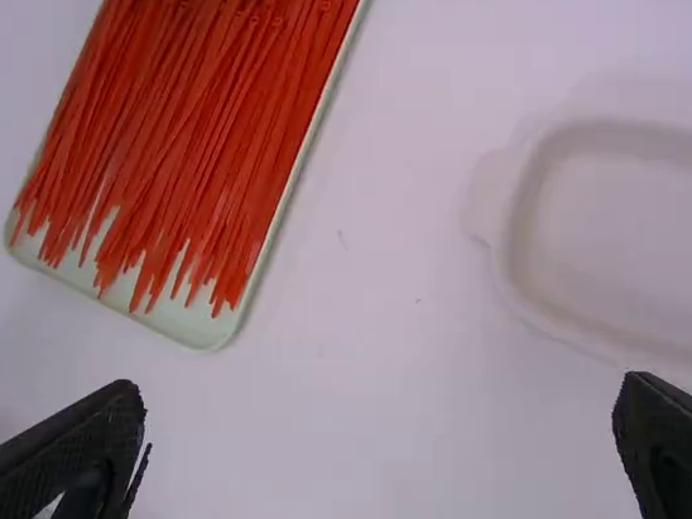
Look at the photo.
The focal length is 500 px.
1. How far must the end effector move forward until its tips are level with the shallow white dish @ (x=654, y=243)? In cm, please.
20.9 cm.
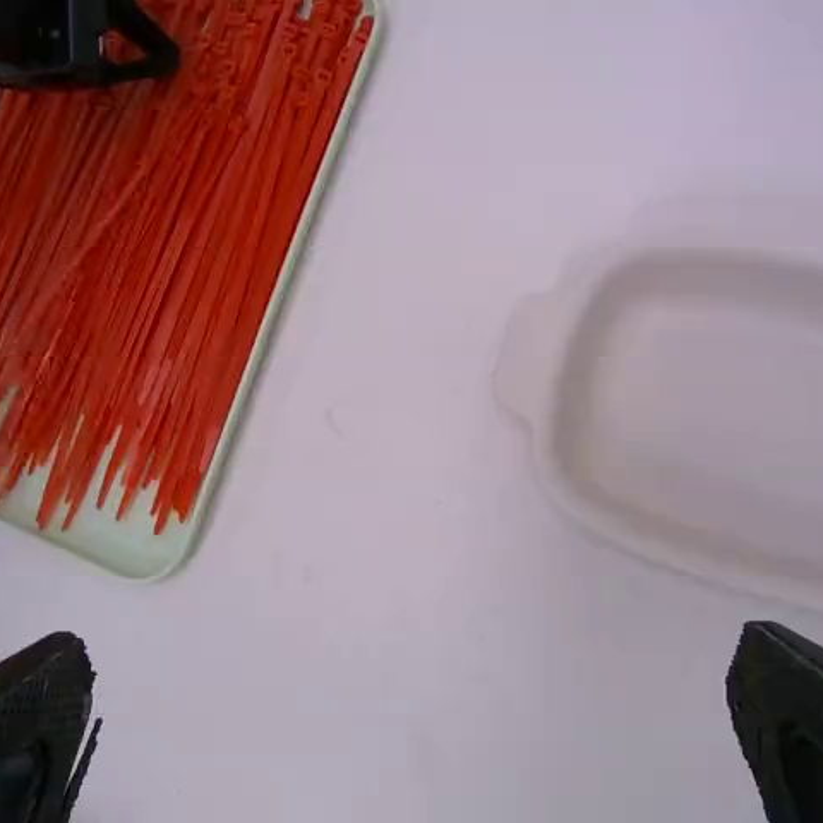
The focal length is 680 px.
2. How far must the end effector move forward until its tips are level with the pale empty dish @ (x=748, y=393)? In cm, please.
22.4 cm.
